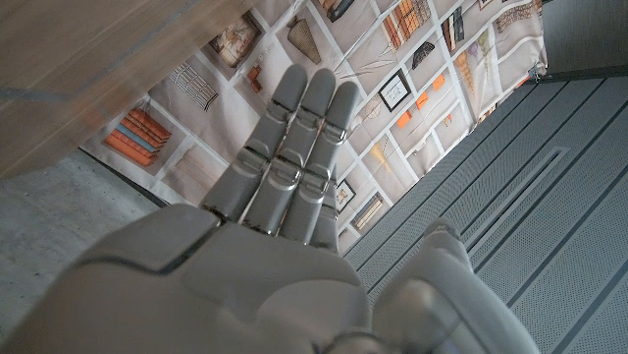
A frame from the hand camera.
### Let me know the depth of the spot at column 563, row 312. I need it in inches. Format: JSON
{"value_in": 37.9}

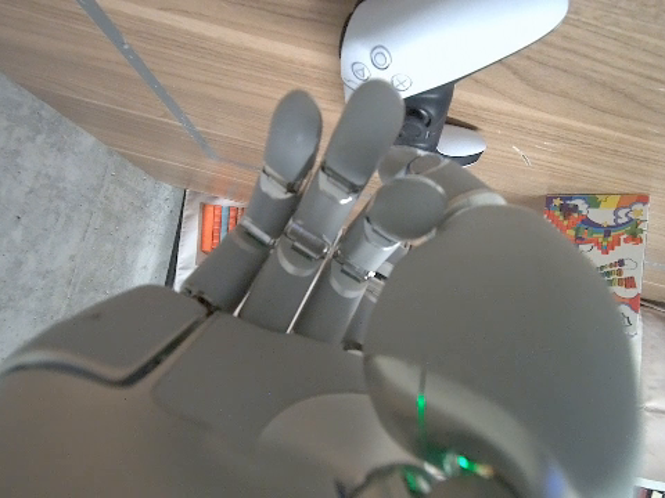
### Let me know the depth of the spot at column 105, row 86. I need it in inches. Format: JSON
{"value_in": 14.1}

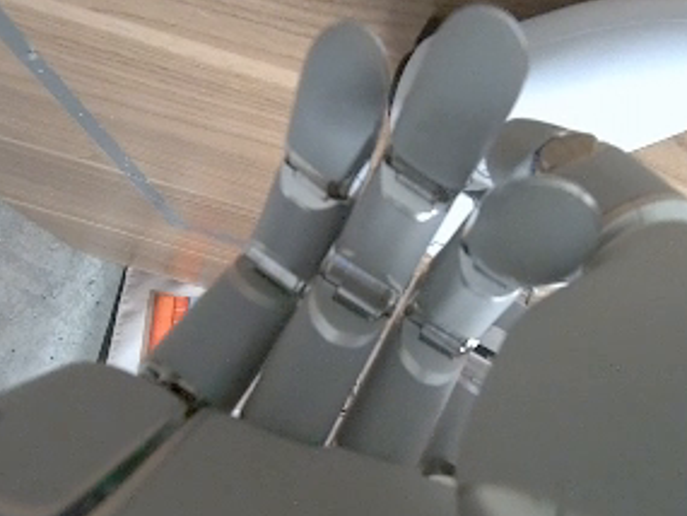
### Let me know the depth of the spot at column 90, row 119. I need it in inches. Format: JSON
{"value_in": 14.3}

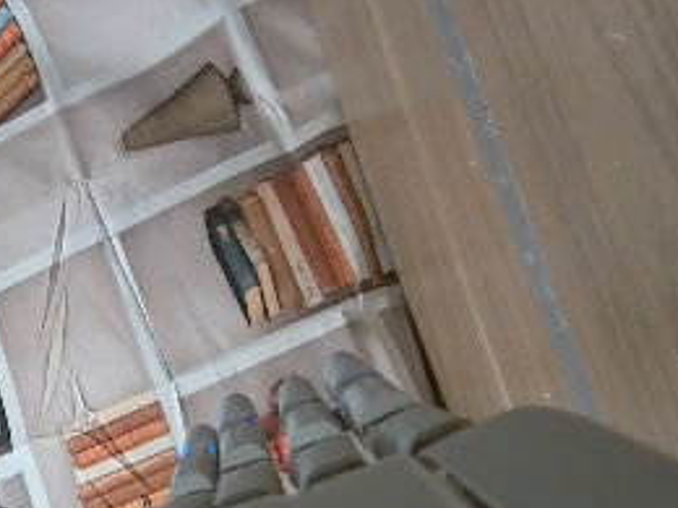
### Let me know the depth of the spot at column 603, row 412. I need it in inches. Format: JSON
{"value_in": 11.8}

